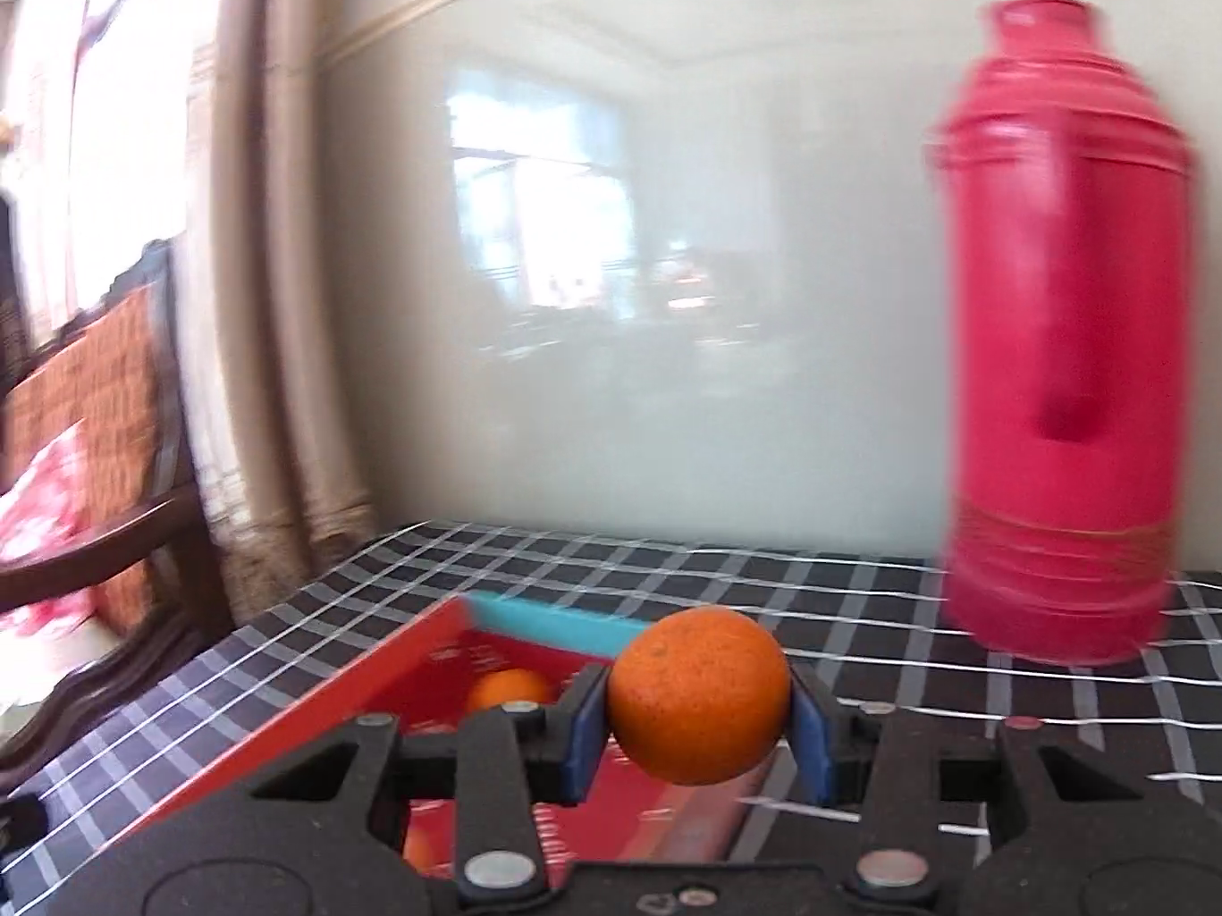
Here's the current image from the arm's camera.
**Question:** Find the true width of the orange located at (697, 695).
**Answer:** 3.4 centimetres

**Question:** Give me the depth of the orange located at (697, 695).
**Answer:** 11.3 centimetres

